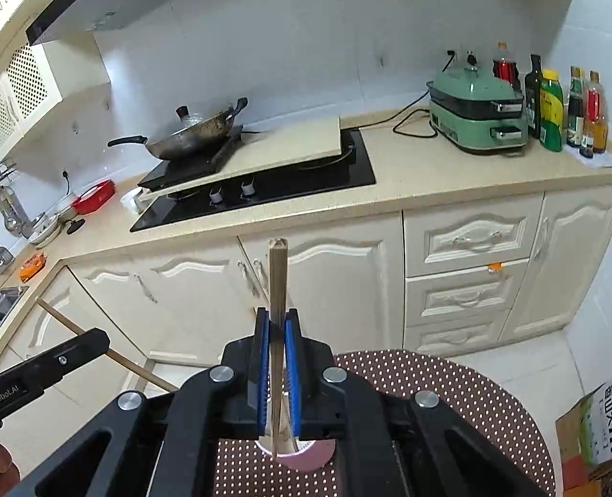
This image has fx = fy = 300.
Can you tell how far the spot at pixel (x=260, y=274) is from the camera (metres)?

~0.790 metres

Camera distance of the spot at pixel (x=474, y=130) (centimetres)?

~63.1 centimetres

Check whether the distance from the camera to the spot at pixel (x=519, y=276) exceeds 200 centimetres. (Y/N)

N

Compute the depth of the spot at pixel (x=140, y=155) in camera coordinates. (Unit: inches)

~47.5 inches

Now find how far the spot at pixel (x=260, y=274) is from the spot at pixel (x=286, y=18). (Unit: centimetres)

~90.2 centimetres

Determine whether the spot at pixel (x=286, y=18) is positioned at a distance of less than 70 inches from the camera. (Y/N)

Y

